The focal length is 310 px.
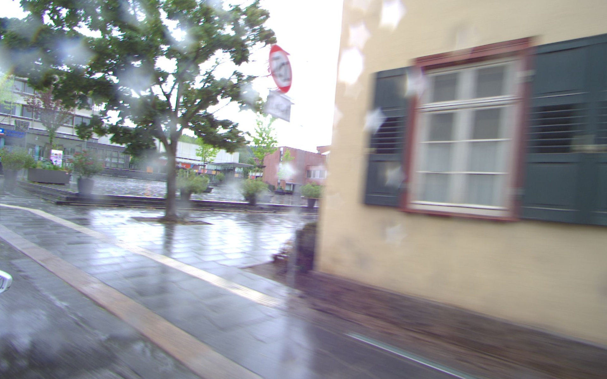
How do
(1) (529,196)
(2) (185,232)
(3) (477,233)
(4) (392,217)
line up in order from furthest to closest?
(2) (185,232), (4) (392,217), (3) (477,233), (1) (529,196)

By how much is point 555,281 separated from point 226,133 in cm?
956

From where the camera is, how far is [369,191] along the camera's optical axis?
3626 mm

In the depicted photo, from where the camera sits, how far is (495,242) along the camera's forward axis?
2.90 m

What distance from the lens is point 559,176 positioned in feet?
8.59

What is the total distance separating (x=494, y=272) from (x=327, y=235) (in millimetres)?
1816

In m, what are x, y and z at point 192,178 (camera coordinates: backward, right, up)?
(-16.14, -5.80, 0.98)

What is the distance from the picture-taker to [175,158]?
1011 centimetres

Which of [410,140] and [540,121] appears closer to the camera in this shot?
[540,121]

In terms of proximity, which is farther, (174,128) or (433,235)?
(174,128)

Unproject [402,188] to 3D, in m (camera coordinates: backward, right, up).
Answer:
(-3.38, 1.06, 0.10)

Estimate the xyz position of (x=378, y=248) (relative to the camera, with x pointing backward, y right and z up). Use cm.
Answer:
(-353, 83, -55)

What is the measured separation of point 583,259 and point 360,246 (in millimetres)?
1960

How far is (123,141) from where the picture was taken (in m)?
9.05

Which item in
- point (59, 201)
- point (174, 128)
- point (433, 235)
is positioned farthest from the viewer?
point (59, 201)

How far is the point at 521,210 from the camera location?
2.76 m

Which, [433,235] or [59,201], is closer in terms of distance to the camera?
[433,235]

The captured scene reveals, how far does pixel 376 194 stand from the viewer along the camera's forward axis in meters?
3.56

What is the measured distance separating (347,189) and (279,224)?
25.8 feet

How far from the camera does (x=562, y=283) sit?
2602 mm

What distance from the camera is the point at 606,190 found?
2439mm

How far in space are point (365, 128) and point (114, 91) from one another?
29.6 feet

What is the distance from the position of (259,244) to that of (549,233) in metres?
5.73
